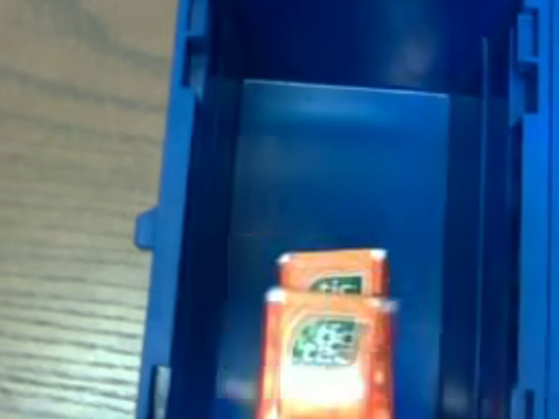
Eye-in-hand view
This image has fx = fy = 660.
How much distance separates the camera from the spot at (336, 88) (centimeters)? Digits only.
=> 25.8
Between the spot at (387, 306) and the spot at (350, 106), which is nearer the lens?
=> spot at (387, 306)
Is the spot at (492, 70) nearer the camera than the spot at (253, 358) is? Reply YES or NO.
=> YES
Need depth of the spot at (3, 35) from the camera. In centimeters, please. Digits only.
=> 26.9
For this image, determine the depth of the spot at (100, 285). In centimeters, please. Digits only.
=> 24.6
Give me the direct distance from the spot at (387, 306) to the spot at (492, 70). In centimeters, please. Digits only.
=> 8.2
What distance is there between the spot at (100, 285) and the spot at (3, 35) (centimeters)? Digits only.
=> 10.8
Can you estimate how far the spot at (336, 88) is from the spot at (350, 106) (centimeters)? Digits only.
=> 0.9
